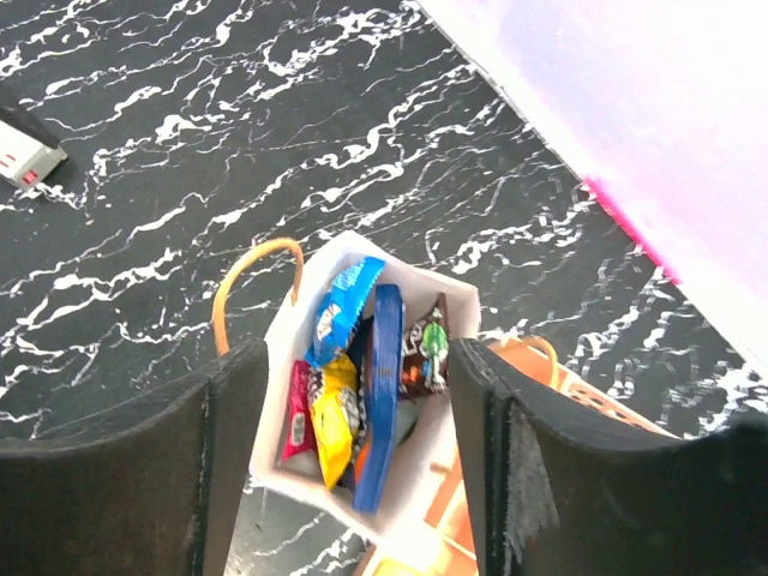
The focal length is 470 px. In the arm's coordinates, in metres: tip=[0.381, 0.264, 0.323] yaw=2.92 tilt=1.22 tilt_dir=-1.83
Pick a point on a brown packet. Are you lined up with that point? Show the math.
Brown packet: pixel (425, 341)
Spot straight below the gripper: (341, 405)
Error right in the image ≈ 0.050 m
Error up in the image ≈ 0.034 m
Image right, in the arm's axes = (cos(yaw), sin(yaw)) = (cos(2.92), sin(2.92)) = (-0.976, 0.220)
Image up, in the arm's axes = (-sin(yaw), cos(yaw)) = (-0.220, -0.976)
Move = error right * image right + error up * image up = 0.050 * (-0.976, 0.220) + 0.034 * (-0.220, -0.976) = (-0.056, -0.022) m
Target = tip + move = (0.381, 0.264) + (-0.056, -0.022) = (0.325, 0.242) m
Distance to move = sqrt((-0.056)^2 + (-0.022)^2) = 0.060 m
Lined up (within 0.02 m)? 0.060 >= 0.02, so no
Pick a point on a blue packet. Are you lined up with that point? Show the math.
Blue packet: pixel (340, 311)
Spot straight below the gripper: (341, 405)
Error right in the image ≈ -0.003 m
Error up in the image ≈ 0.050 m
Image right, in the arm's axes = (cos(yaw), sin(yaw)) = (cos(2.92), sin(2.92)) = (-0.976, 0.220)
Image up, in the arm's axes = (-sin(yaw), cos(yaw)) = (-0.220, -0.976)
Move = error right * image right + error up * image up = -0.003 * (-0.976, 0.220) + 0.050 * (-0.220, -0.976) = (-0.008, -0.049) m
Target = tip + move = (0.381, 0.264) + (-0.008, -0.049) = (0.373, 0.215) m
Distance to move = sqrt((-0.008)^2 + (-0.049)^2) = 0.050 m
Lined up (within 0.02 m)? 0.050 >= 0.02, so no
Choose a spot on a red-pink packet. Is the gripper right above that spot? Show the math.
Red-pink packet: pixel (300, 441)
Spot straight below the gripper: (341, 405)
Error right in the image ≈ -0.028 m
Error up in the image ≈ -0.022 m
Image right, in the arm's axes = (cos(yaw), sin(yaw)) = (cos(2.92), sin(2.92)) = (-0.976, 0.220)
Image up, in the arm's axes = (-sin(yaw), cos(yaw)) = (-0.220, -0.976)
Move = error right * image right + error up * image up = -0.028 * (-0.976, 0.220) + (-0.022) * (-0.220, -0.976) = (0.032, 0.015) m
Target = tip + move = (0.381, 0.264) + (0.032, 0.015) = (0.413, 0.279) m
Distance to move = sqrt(0.032^2 + 0.015^2) = 0.035 m
Lined up (within 0.02 m)? 0.035 >= 0.02, so no
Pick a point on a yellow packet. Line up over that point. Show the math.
Yellow packet: pixel (334, 411)
Spot straight below the gripper: (341, 405)
Error right in the image ≈ -0.004 m
Error up in the image ≈ -0.004 m
Image right, in the arm's axes = (cos(yaw), sin(yaw)) = (cos(2.92), sin(2.92)) = (-0.976, 0.220)
Image up, in the arm's axes = (-sin(yaw), cos(yaw)) = (-0.220, -0.976)
Move = error right * image right + error up * image up = -0.004 * (-0.976, 0.220) + (-0.004) * (-0.220, -0.976) = (0.005, 0.003) m
Target = tip + move = (0.381, 0.264) + (0.005, 0.003) = (0.386, 0.267) m
Distance to move = sqrt(0.005^2 + 0.003^2) = 0.006 m
Lined up to begin with (within 0.02 m)? 0.006 < 0.02, so yes
